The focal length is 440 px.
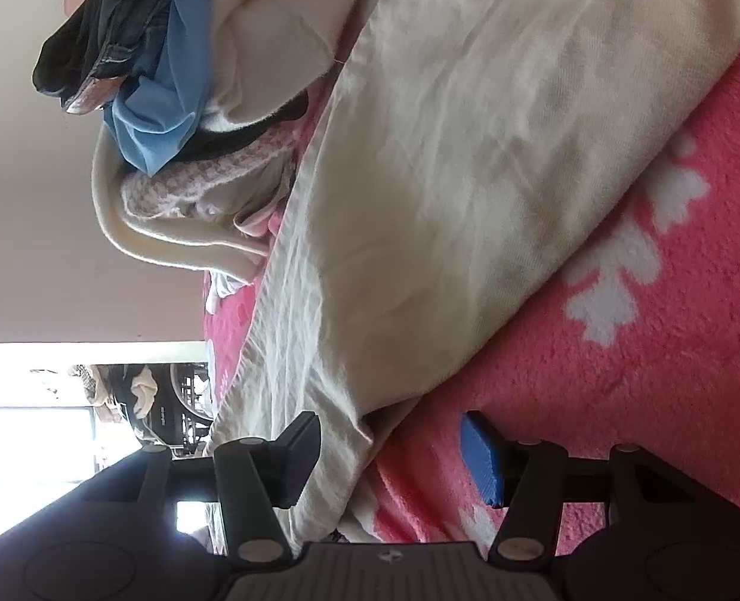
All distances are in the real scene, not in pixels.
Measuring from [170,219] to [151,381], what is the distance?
5.481 feet

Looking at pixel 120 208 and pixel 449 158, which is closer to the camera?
pixel 449 158

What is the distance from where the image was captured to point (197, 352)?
1.740m

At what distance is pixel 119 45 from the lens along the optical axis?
0.245 m

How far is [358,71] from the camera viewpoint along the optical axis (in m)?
0.236

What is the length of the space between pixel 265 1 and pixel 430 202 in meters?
0.212

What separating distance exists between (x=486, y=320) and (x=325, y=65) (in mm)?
205

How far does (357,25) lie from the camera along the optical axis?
260 millimetres

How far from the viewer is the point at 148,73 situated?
27.2 centimetres

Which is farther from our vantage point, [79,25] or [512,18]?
[79,25]

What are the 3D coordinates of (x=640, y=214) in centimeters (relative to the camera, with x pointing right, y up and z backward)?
(6.9, 2.3, -9.9)

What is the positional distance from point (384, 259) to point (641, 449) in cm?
12.6

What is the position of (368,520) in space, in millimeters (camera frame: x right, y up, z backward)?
(-2, -117, -219)

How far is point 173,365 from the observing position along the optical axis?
1861mm

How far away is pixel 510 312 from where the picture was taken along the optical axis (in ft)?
0.437

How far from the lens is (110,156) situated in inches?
14.07

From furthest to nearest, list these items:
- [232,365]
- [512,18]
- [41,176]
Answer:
[41,176] > [232,365] > [512,18]

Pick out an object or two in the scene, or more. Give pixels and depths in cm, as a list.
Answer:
- blanket (722,324): 7.8 cm
- trousers (485,157): 14.1 cm
